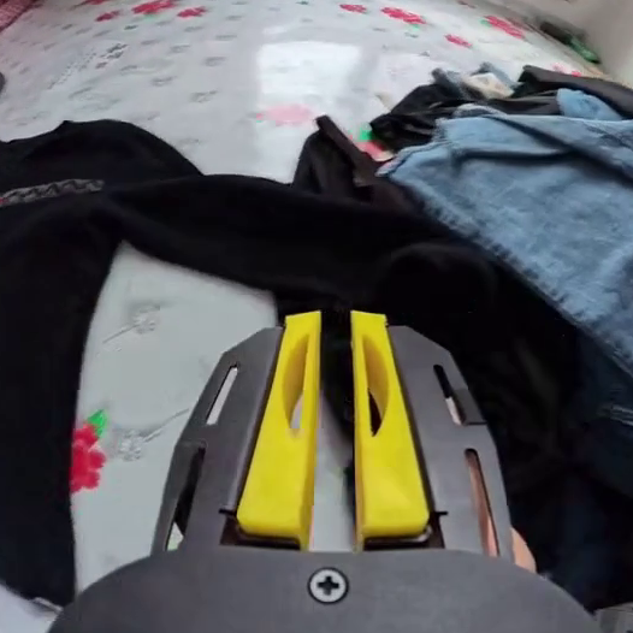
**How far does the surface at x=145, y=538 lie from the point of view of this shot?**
12.5 in.

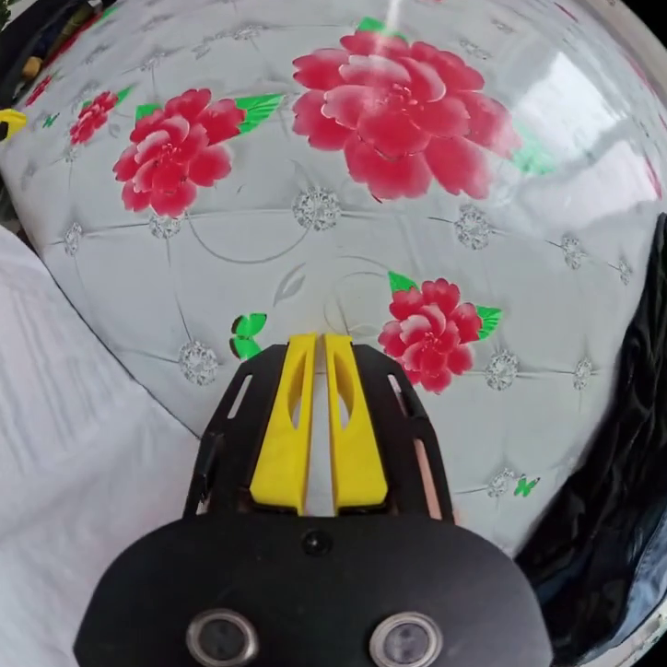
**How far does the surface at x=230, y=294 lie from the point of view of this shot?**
7.8 in.

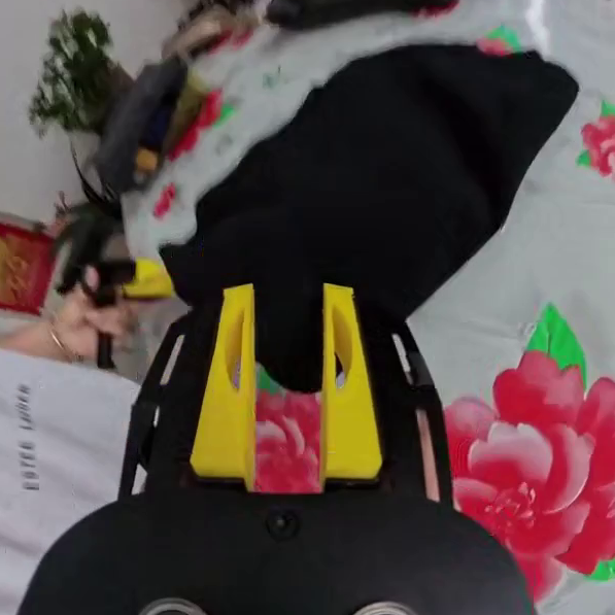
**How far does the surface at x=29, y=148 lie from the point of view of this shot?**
33.7 in.

